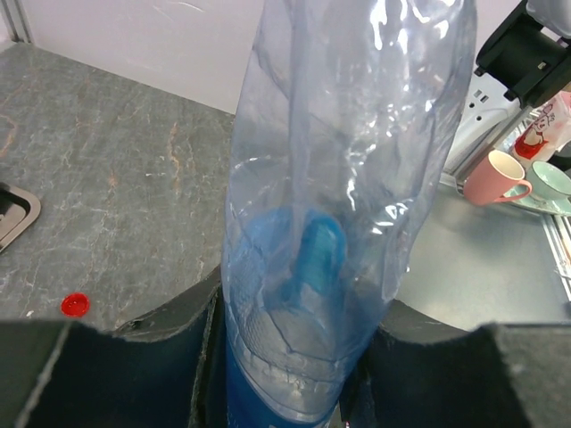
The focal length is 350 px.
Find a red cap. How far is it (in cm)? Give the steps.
Position in the image: (76, 303)
Opposite edges: (61, 304), (89, 304)
Size in the image = 89 - 61 = 28 px
True size ≈ 3.3 cm
Distance from the camera = focal length · true size / size in the image = 350 · 3.3 / 28 = 41.2 cm
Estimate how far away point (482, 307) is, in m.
0.612
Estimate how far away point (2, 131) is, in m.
0.569
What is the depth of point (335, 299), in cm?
7.5
